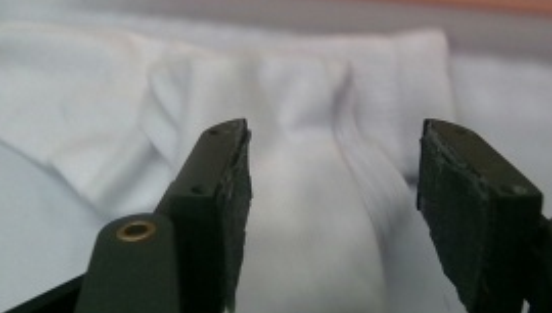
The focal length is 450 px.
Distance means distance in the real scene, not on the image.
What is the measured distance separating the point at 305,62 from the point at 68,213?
0.355ft

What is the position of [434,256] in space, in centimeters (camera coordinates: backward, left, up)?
(-13.6, -4.9, -3.1)

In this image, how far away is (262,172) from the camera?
0.152 metres

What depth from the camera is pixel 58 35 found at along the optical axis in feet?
0.786

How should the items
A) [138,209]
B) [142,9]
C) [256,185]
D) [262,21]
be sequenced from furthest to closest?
[142,9], [262,21], [138,209], [256,185]

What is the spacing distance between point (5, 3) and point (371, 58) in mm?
232

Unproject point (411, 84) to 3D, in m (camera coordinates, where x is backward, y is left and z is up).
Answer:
(-0.171, -0.053, 0.028)

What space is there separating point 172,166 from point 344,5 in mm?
114

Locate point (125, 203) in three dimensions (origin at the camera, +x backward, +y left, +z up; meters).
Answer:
(-0.171, 0.056, -0.017)

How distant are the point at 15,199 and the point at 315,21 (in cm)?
15.0

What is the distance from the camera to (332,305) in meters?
0.111

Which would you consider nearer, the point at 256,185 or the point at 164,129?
the point at 256,185

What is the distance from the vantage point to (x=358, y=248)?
121 mm

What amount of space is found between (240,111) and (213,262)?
98mm

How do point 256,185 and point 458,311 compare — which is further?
point 256,185

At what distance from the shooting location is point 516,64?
6.71 inches

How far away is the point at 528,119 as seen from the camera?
156 millimetres

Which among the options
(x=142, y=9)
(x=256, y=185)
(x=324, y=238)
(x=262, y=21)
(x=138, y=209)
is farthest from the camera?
(x=142, y=9)

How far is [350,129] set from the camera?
16.4 centimetres

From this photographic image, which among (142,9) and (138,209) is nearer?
(138,209)

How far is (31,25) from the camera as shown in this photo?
0.248 meters

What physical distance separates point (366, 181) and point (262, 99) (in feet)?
0.171

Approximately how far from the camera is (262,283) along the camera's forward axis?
0.120m
